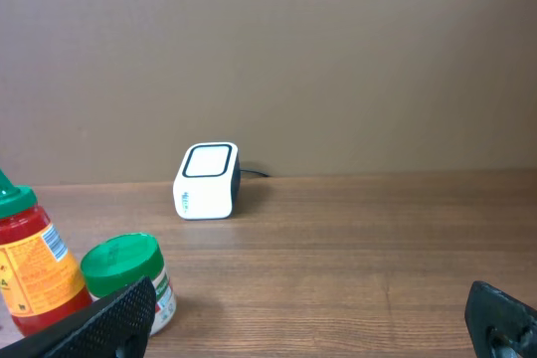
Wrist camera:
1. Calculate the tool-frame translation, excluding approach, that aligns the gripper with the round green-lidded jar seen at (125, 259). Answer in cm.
left: 17 centimeters / down: 12 centimeters
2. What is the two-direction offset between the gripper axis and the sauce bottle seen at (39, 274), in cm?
left: 23 centimeters / down: 12 centimeters
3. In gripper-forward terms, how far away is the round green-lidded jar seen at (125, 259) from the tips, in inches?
6 inches
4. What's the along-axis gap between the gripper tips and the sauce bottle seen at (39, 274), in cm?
14 centimeters
